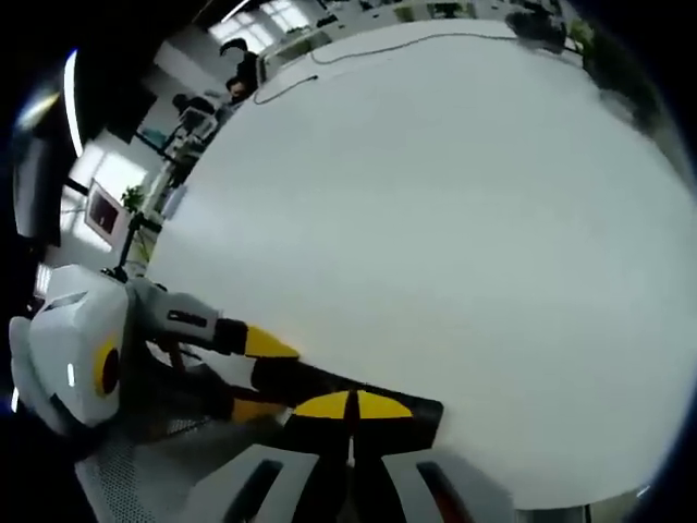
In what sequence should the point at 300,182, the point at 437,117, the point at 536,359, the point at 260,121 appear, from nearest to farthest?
the point at 536,359, the point at 437,117, the point at 300,182, the point at 260,121

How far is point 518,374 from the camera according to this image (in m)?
0.103

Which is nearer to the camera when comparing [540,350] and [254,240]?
[540,350]

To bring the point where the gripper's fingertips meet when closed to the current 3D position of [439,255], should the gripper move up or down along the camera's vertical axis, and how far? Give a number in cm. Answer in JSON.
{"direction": "up", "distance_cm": 7.3}

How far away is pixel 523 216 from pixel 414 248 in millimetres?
90

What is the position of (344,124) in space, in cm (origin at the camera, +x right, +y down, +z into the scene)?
(-0.6, -20.6, 25.5)

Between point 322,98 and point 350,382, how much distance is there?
1.437ft

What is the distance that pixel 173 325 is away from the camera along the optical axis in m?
0.111

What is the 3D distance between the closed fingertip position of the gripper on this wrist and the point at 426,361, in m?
0.038

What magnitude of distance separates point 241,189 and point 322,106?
19.7cm

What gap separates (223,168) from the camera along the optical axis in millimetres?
407

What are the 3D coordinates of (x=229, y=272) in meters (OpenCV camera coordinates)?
(-0.147, -0.009, 0.256)

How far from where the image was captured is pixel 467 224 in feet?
0.483

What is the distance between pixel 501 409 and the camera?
10.1cm

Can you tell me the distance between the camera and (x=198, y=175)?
50.6 cm

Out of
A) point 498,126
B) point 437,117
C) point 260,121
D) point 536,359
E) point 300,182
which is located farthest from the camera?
point 260,121

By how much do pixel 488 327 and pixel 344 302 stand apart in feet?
0.340

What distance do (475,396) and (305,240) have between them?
188mm

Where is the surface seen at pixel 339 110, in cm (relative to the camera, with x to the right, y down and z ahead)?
(-1.5, -25.4, 27.6)

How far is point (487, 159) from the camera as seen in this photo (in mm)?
153

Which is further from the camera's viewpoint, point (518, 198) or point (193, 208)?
point (193, 208)

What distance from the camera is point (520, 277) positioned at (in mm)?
120

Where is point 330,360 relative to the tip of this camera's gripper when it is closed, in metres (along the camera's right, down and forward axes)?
(-0.025, 0.003, 0.034)

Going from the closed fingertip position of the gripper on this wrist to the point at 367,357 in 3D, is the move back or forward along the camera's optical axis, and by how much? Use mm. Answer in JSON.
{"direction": "forward", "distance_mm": 23}

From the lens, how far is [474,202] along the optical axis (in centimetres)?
15.0

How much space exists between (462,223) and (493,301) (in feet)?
0.198

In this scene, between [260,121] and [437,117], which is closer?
[437,117]
